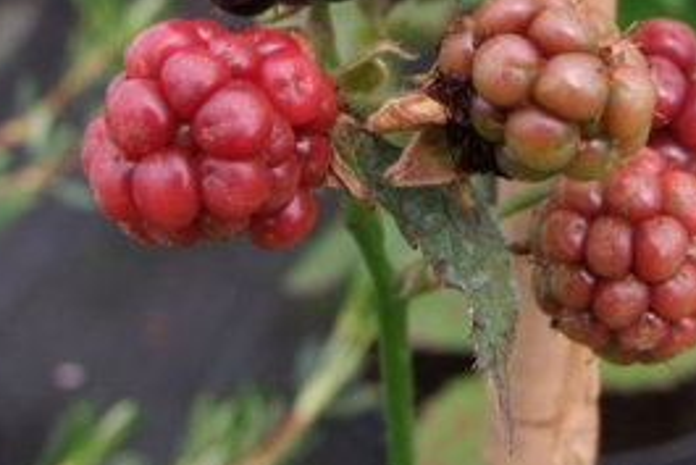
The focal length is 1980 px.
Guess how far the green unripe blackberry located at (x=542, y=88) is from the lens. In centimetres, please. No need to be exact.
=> 14 centimetres
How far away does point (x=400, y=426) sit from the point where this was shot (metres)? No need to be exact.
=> 0.17 metres
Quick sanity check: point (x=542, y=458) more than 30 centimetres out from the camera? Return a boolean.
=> False
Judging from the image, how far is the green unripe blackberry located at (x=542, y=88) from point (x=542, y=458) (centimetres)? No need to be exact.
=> 5 centimetres
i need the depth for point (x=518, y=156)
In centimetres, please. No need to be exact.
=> 14 centimetres
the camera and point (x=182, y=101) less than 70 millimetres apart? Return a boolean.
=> False
